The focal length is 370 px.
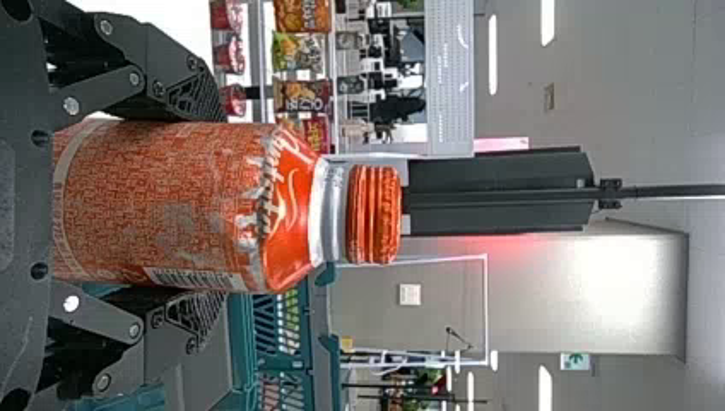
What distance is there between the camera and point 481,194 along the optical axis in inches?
55.39

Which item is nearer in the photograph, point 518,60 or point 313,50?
point 313,50

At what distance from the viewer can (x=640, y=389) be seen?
246.6cm

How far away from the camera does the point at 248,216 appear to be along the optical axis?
4.72 inches

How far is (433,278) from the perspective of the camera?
2237mm

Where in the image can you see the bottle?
(171, 202)

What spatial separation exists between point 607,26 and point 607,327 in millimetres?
2359

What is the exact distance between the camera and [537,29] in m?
4.26

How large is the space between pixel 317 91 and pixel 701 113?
2109 millimetres

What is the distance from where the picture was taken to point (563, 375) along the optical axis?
3.49m

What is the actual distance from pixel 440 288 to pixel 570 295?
2.449 ft

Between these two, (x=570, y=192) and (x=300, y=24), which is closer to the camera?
(x=570, y=192)

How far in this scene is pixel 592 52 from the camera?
3137mm

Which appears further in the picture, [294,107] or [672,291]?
[672,291]

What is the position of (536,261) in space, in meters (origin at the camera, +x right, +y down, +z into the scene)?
(1.013, 0.334, 2.157)

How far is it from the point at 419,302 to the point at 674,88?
201.2 centimetres

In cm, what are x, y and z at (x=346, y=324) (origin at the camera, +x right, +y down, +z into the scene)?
(-10.4, 76.1, 234.0)

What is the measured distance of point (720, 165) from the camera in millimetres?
1871
